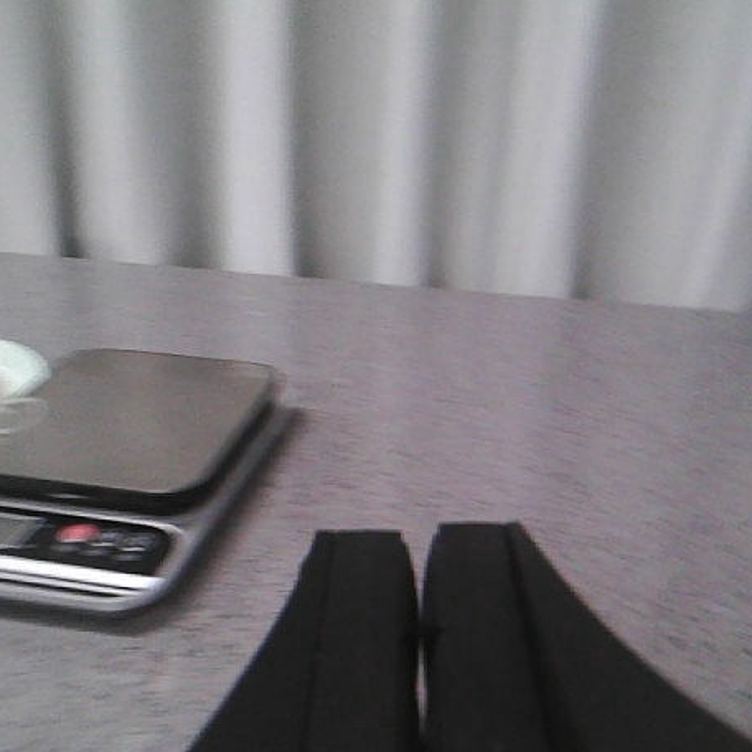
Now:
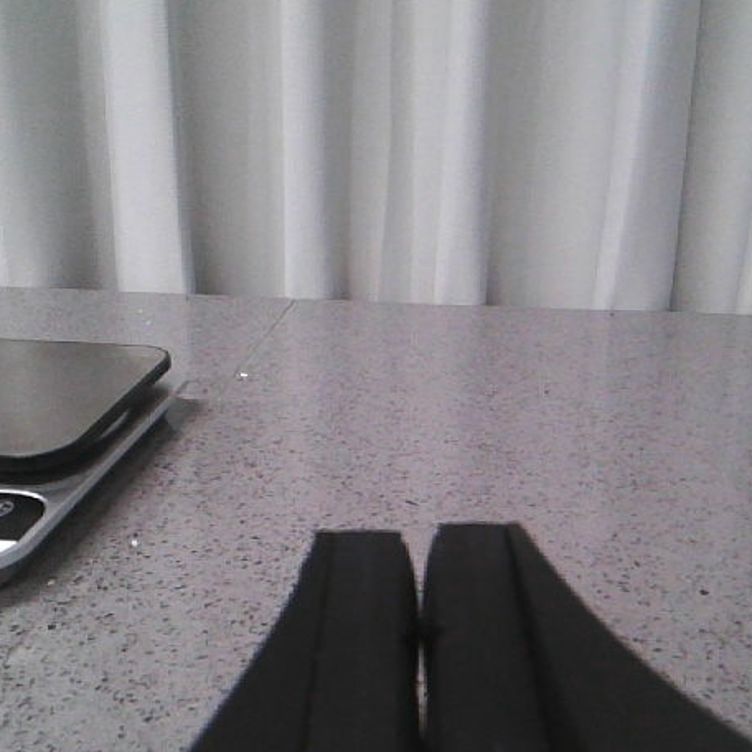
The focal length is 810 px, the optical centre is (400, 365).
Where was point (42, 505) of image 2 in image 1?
[176, 537]
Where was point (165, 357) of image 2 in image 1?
[273, 377]
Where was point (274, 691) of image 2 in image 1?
on the gripper
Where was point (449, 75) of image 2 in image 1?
[551, 69]
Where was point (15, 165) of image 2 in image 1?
[135, 150]
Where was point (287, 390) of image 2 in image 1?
[381, 399]
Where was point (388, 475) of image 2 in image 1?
[470, 505]
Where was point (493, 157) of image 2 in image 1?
[592, 151]
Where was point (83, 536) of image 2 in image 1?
[206, 560]
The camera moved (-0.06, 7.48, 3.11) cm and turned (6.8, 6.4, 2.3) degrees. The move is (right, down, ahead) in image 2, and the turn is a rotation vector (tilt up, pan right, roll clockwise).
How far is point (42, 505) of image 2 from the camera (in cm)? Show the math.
Same point in image 1: (176, 537)
Lens distortion: small
Without the rotation = (176, 537) rotated by (-6.8, -6.4, -2.3) degrees = (75, 661)
Parallax in y = 661 - 505 = 156 px
Pixels from centre = 661 - 365 = 296 px
Depth = (focal length * move down - pixels from centre * move ahead) / parallax = (810 * 7.48 - 296 * 3.11) / 156 = (6058.8 - 920.56) / 156 = 5138.24 / 156 = 32.9 cm
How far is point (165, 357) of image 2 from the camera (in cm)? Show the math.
Same point in image 1: (273, 377)
Lens distortion: small
Without the rotation = (273, 377) rotated by (-6.8, -6.4, -2.3) degrees = (179, 482)
Parallax in y = 482 - 357 = 125 px
Pixels from centre = 482 - 365 = 117 px
Depth = (focal length * move down - pixels from centre * move ahead) / parallax = (810 * 7.48 - 117 * 3.11) / 125 = (6058.8 - 363.87) / 125 = 5694.93 / 125 = 45.6 cm
